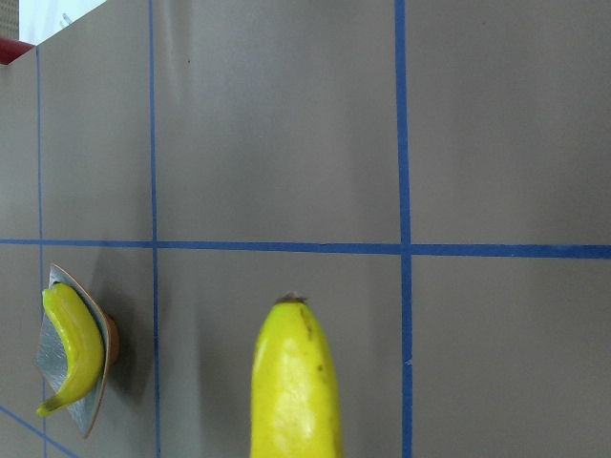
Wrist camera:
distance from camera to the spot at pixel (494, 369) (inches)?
14.3 in
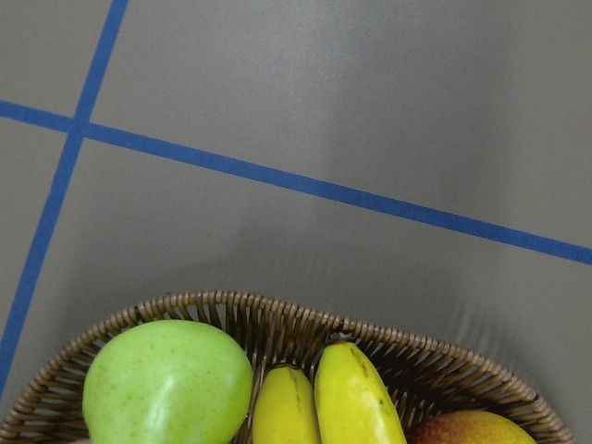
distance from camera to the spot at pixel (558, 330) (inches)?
10.5 in
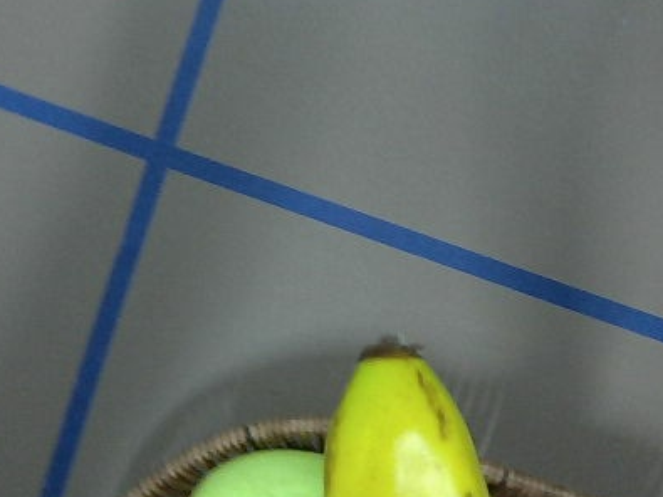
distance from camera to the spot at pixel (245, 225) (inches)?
13.7 in
